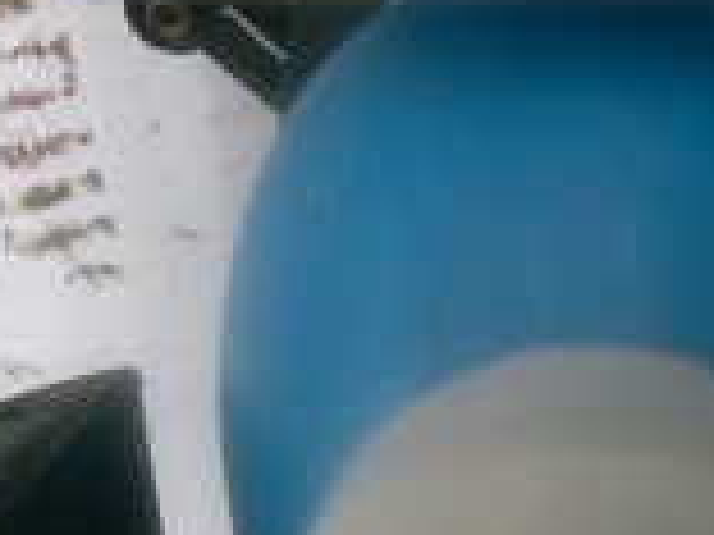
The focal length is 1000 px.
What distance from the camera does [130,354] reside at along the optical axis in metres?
0.280

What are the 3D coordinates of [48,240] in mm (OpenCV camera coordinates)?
(-77, -6, 277)

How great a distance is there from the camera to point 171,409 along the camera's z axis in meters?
0.281

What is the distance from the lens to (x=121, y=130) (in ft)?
0.871

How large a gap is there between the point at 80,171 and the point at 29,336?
0.048 m

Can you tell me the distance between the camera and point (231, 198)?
26.4cm

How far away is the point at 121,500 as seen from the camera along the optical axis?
0.363ft

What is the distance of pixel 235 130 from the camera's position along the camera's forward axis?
0.259m

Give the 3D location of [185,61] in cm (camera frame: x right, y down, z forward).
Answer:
(-3.9, -4.9, 25.8)

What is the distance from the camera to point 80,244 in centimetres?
27.5

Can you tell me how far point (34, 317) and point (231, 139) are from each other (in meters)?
0.074

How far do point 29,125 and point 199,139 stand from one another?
0.139 ft

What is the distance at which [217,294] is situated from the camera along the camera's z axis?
27.1 centimetres

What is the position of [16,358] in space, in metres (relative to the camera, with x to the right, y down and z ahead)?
(-0.089, 0.025, 0.287)

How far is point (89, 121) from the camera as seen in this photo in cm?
26.7
